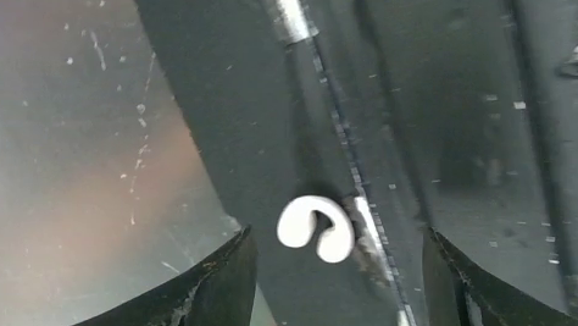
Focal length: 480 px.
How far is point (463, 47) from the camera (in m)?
0.14
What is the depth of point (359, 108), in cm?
16.4
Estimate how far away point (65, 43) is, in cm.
19.1
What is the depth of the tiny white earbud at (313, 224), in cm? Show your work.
Physical span ≈ 2.9 cm
Edge pixels: (282, 212), (354, 241)
Span in pixels = √((354 − 282)² + (241 − 212)²) = 78 px
Depth = focal length × physical span ÷ span in pixels = 480 × 2.9 ÷ 78 = 17.8 cm
